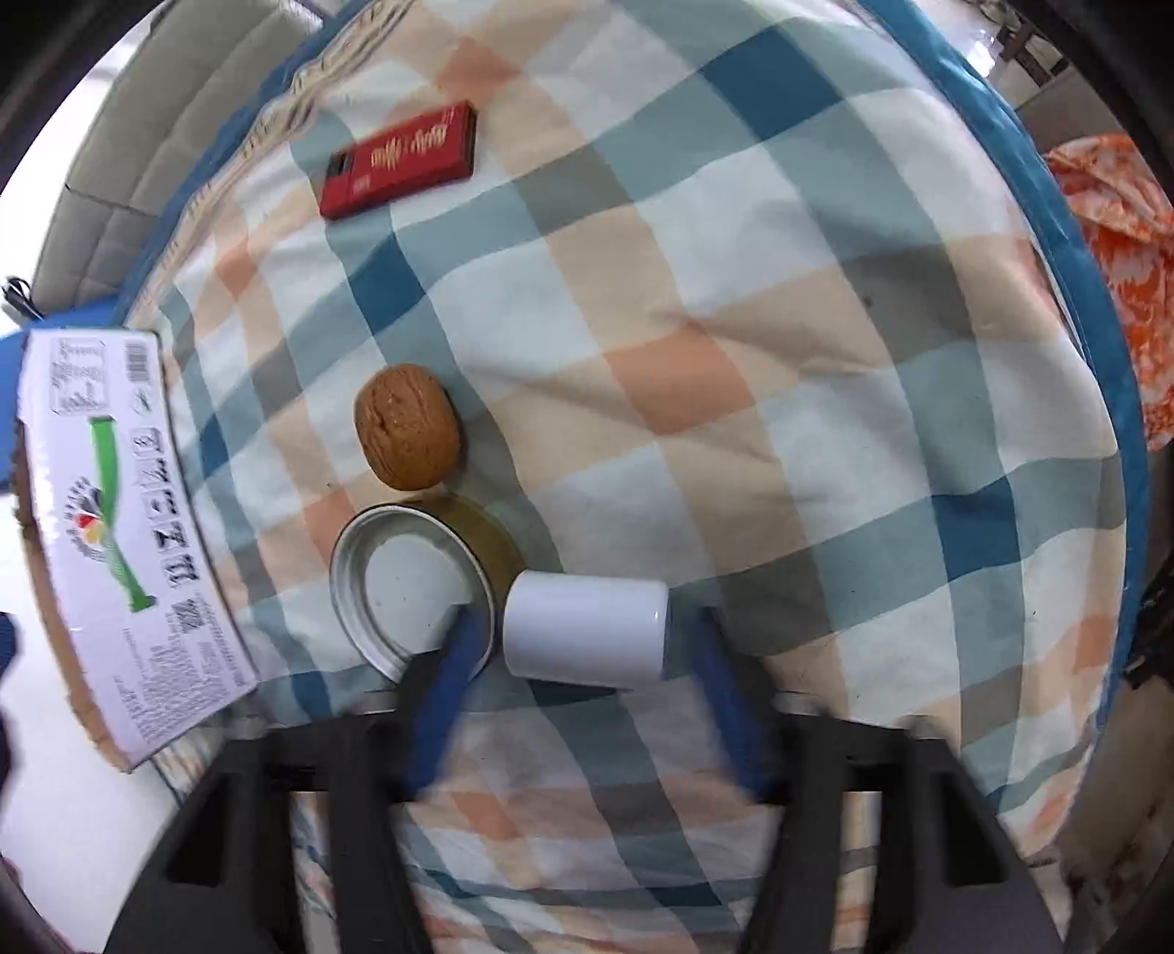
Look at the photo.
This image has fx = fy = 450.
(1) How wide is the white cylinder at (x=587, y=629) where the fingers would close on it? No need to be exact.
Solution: Around 3 cm across.
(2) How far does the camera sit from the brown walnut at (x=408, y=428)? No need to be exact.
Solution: The brown walnut at (x=408, y=428) sits about 13 cm away.
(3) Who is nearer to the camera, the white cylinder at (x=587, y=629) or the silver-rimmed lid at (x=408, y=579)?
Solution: The white cylinder is closer to the camera.
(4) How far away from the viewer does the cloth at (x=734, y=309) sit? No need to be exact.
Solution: Estimated at 11 cm.
